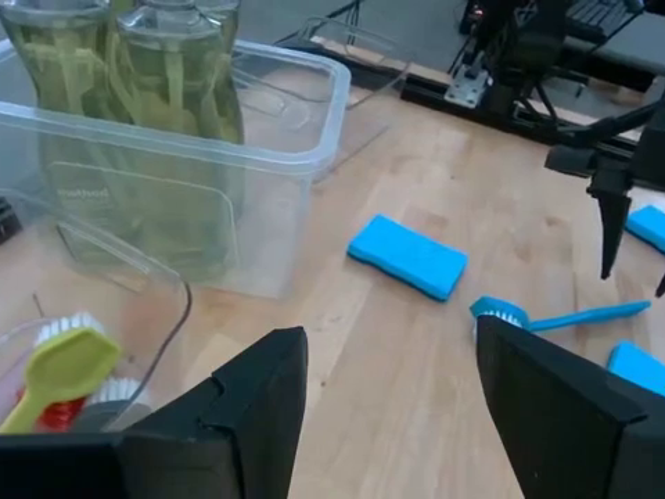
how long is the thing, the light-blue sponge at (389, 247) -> 10.3 cm
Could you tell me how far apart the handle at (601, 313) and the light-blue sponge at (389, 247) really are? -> 20.5 cm
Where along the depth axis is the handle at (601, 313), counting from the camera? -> 41.3 cm
